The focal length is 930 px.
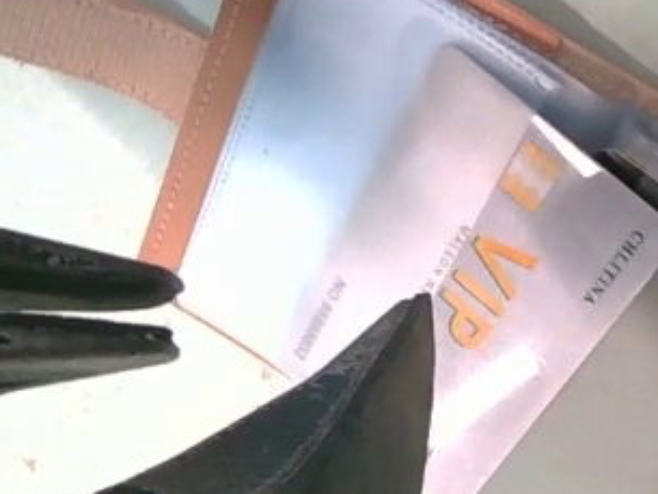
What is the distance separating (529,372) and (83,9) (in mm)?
116

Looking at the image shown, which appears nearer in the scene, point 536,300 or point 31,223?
point 536,300

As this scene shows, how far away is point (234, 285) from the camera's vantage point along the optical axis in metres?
0.209

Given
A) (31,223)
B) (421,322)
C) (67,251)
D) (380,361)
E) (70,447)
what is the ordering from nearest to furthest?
1. (380,361)
2. (421,322)
3. (67,251)
4. (31,223)
5. (70,447)

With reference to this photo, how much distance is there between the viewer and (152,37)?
0.660 ft

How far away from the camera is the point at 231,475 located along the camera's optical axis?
0.280 ft

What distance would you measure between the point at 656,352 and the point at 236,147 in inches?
3.60

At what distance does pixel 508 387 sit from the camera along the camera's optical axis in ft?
0.594

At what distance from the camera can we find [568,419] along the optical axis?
17.4cm

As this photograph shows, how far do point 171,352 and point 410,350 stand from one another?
0.055 m

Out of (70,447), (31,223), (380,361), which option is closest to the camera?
(380,361)

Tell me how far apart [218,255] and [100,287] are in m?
0.049

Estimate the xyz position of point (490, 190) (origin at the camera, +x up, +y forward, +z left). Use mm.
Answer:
(10, 169, -29)

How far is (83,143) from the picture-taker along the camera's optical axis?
0.223 metres

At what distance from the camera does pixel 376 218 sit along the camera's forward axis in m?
0.185

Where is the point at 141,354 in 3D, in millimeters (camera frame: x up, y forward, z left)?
(-17, 164, 29)

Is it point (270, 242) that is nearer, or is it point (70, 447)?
point (270, 242)

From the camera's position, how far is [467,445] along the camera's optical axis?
0.631 feet

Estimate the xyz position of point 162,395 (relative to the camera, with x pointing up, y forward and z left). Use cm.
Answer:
(-3.7, 25.1, 3.9)

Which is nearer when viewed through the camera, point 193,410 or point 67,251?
point 67,251

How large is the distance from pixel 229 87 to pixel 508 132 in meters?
0.057

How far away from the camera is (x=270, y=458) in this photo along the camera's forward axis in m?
0.089
